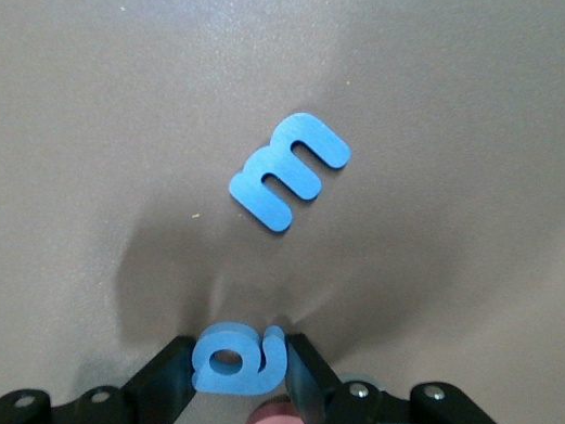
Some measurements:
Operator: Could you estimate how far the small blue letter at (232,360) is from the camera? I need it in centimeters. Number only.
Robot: 15.3
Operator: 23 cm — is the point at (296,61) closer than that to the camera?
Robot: yes
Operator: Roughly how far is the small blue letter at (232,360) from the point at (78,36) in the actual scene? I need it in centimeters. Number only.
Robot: 12.3
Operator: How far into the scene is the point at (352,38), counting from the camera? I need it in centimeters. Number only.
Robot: 13.4
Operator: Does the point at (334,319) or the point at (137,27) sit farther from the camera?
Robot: point at (334,319)
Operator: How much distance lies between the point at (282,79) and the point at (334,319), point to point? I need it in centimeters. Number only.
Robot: 8.6
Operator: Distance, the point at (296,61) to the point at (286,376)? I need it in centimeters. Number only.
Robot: 10.8
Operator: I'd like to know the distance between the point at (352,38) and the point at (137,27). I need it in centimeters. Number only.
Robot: 7.0
